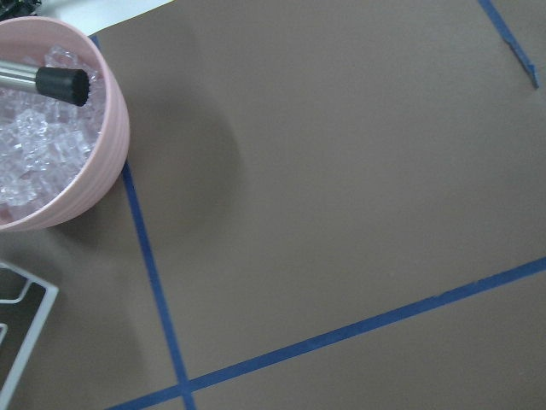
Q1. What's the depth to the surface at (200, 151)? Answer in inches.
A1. 15.6 in.

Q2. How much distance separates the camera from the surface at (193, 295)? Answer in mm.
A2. 363 mm.

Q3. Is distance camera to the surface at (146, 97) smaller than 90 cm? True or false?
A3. True.

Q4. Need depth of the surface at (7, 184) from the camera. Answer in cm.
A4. 35.0 cm.

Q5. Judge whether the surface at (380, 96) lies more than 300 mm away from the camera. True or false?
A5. True.

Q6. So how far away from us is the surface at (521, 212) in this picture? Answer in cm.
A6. 33.4 cm.

